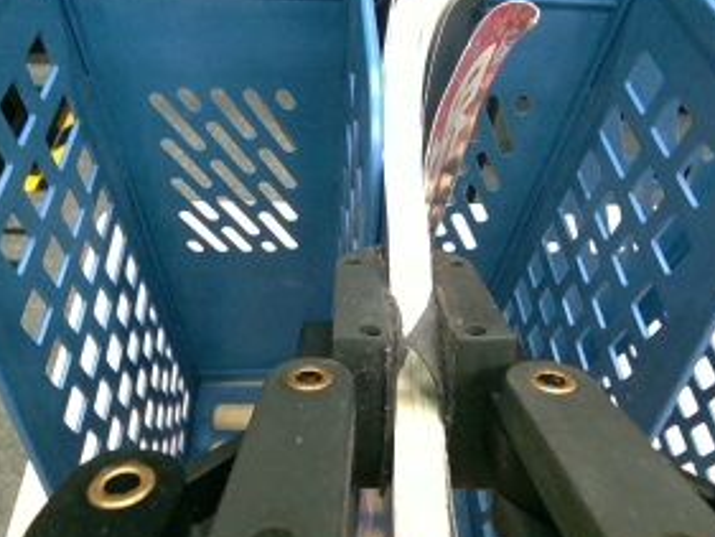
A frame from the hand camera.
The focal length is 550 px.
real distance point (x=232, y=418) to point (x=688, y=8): 11.9 in
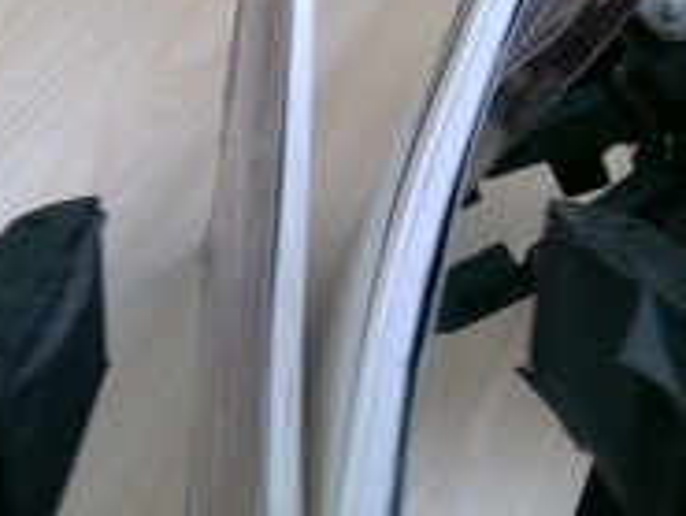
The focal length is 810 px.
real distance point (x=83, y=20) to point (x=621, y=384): 15.1 in
